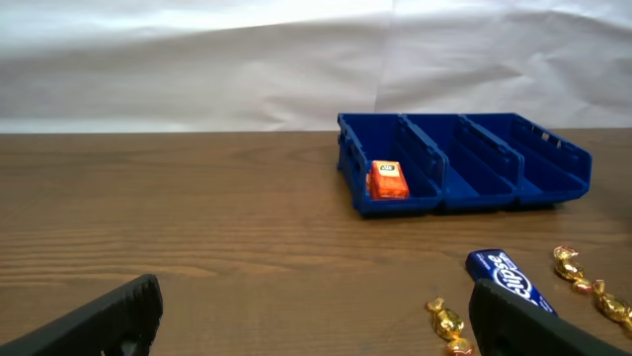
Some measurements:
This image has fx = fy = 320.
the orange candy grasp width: 5 centimeters
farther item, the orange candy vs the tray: The tray
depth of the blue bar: 29 centimeters
